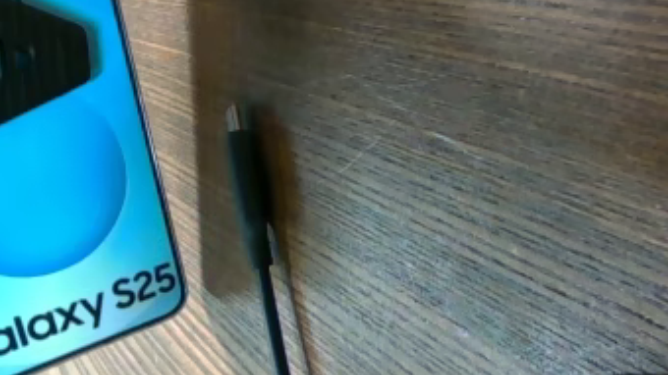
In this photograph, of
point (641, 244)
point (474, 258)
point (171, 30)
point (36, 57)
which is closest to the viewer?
point (641, 244)

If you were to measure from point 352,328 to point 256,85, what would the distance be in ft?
0.203

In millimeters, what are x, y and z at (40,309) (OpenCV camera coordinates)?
(-73, 30, 152)

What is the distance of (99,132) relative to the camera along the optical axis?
0.496ft

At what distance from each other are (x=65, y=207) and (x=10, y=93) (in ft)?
0.103

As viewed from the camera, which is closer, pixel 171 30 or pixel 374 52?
pixel 374 52

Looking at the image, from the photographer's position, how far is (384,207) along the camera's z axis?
0.127m

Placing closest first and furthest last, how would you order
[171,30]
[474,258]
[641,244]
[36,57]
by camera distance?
[641,244] → [474,258] → [36,57] → [171,30]

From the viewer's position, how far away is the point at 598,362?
98 millimetres

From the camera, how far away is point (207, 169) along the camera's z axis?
0.179 m

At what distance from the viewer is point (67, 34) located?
0.140 metres

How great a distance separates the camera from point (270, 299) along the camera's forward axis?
16.0 cm

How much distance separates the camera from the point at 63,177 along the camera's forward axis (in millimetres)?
149

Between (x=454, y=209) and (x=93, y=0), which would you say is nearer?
(x=454, y=209)

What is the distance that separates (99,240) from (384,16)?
0.090 m

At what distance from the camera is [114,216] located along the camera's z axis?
0.513ft

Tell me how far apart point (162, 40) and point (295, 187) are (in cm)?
7.3

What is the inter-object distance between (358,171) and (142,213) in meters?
0.062

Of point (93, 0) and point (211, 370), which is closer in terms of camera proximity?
point (93, 0)

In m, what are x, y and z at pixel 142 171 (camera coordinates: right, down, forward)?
(-0.049, -0.004, 0.158)

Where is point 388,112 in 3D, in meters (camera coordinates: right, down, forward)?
(0.010, -0.014, 0.122)

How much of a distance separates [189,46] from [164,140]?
3.6 cm

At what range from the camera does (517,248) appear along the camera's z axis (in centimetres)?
10.5
